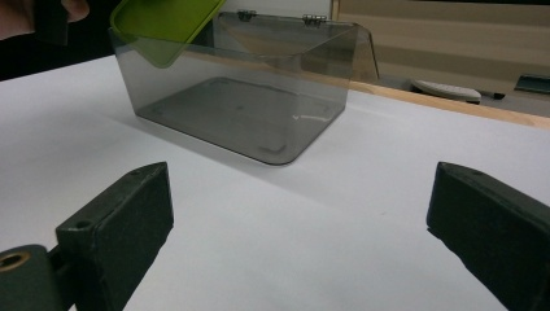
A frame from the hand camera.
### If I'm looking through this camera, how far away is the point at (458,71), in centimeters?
122.4 centimeters

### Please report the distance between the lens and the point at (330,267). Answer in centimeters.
17.1 centimeters

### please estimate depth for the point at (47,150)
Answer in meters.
0.281 meters

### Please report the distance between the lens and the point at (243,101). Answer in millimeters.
234 millimeters

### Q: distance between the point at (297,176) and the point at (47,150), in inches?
9.9 inches

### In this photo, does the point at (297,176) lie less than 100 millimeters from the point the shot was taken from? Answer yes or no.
no

